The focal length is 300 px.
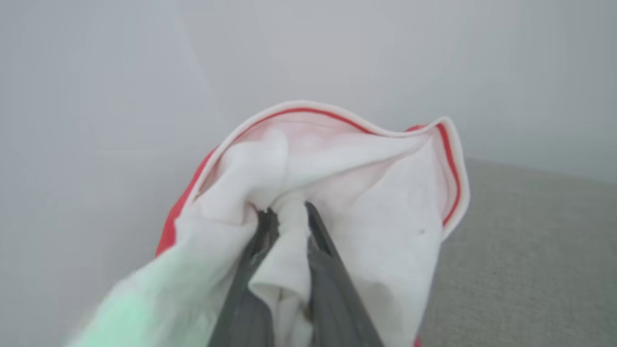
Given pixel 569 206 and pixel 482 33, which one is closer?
pixel 569 206

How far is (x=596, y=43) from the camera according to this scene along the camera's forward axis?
1.110 feet

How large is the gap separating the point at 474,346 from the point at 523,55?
13.61 inches

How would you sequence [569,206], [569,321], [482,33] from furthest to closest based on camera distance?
[482,33], [569,206], [569,321]

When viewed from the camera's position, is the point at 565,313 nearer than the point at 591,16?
Yes

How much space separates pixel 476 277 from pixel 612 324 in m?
0.097

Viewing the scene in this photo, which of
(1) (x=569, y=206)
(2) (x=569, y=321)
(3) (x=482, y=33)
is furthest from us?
(3) (x=482, y=33)

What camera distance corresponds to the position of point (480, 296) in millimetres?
258

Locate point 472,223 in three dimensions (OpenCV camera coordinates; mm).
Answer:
(160, 48, 303)

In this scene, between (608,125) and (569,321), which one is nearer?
(569,321)

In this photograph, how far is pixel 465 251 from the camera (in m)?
0.285

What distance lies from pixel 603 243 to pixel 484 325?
138 millimetres

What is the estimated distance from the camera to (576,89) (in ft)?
1.257

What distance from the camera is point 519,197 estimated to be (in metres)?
0.314

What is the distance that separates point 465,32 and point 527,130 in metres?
0.163

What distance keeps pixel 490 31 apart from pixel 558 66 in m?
0.095

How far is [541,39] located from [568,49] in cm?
3.3

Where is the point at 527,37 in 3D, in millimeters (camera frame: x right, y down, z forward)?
(264, -165, 363)

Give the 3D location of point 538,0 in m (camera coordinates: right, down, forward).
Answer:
(0.257, -0.193, 0.332)

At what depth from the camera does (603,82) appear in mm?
365

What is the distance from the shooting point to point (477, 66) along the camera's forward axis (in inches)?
15.89

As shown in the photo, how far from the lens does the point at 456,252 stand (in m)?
0.285

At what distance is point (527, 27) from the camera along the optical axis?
0.355 meters
